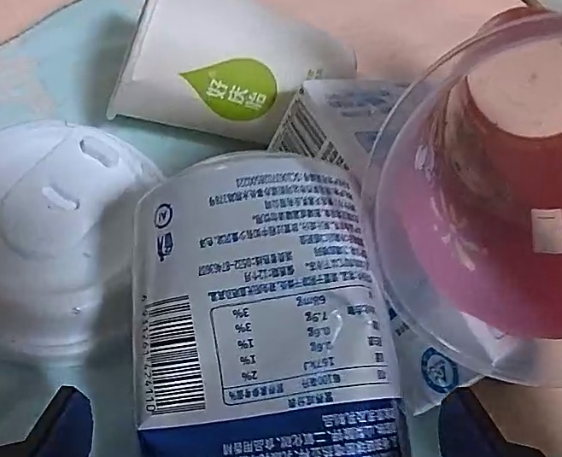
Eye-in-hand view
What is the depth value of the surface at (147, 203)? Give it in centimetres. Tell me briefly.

Its depth is about 13 cm.

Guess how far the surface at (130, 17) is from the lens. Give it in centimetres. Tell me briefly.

Looks like 25 cm.

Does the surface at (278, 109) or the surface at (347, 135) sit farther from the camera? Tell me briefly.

The surface at (278, 109), it's more distant.

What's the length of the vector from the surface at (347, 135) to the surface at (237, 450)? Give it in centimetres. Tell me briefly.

10 cm or so.

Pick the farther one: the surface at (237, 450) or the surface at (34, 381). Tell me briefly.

The surface at (34, 381) is further away.

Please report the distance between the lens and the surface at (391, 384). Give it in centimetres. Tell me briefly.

The camera is 11 cm from the surface at (391, 384).

